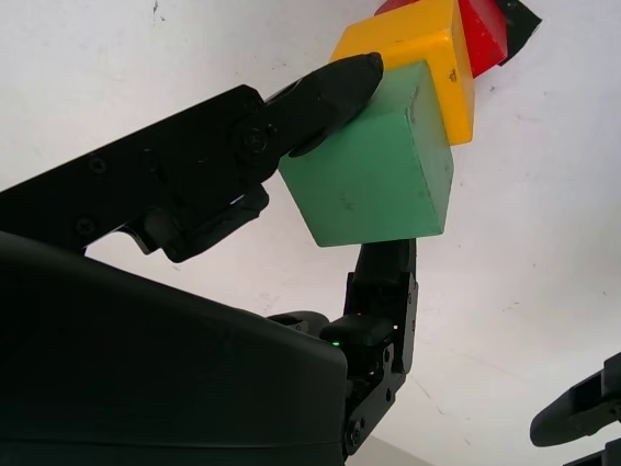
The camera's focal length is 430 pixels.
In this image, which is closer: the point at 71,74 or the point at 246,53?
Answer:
the point at 246,53
